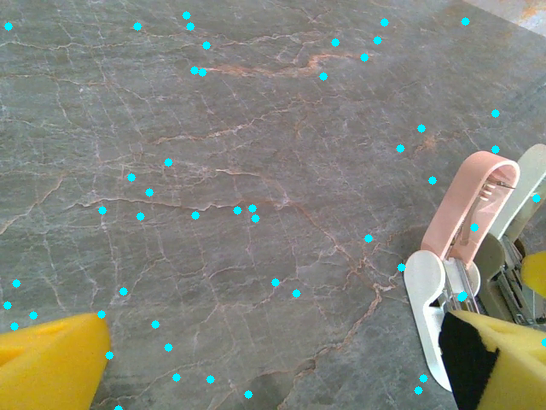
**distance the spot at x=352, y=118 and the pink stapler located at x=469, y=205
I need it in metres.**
Straight line: 0.115 m.

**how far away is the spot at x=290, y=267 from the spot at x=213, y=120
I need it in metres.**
Straight line: 0.094 m.

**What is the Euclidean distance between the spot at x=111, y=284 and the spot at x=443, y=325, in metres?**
The distance is about 0.114 m.

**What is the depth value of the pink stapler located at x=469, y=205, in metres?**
Roughly 0.156 m.

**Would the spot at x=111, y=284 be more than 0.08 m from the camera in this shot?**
Yes

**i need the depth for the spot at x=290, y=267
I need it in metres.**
Looks like 0.162 m.

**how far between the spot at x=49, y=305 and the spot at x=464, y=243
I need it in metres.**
Approximately 0.189 m.

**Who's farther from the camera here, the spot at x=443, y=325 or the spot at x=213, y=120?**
The spot at x=213, y=120 is the farther one.

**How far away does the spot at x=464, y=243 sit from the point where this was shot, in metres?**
Maybe 0.175 m.

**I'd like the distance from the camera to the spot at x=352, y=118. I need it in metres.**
0.246 m, roughly.

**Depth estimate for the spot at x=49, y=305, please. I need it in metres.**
I'd estimate 0.117 m.

